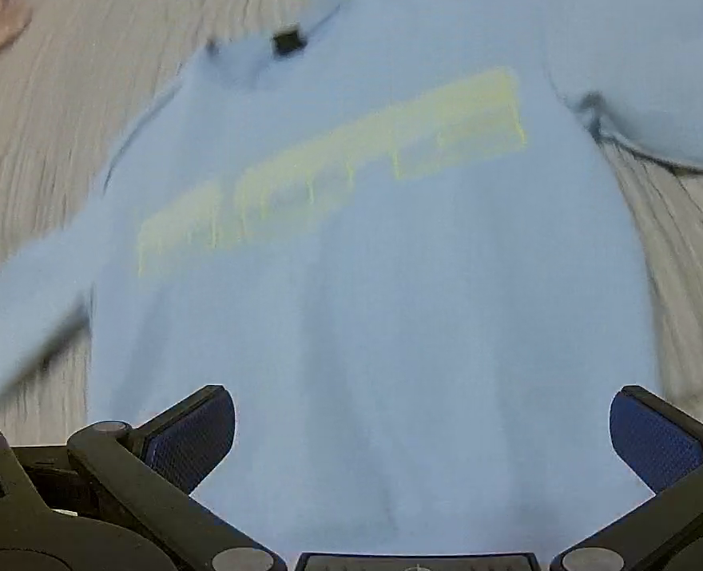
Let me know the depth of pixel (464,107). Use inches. 17 inches
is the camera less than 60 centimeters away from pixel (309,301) yes
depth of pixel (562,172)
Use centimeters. 37 centimeters
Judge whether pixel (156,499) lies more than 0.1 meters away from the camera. no
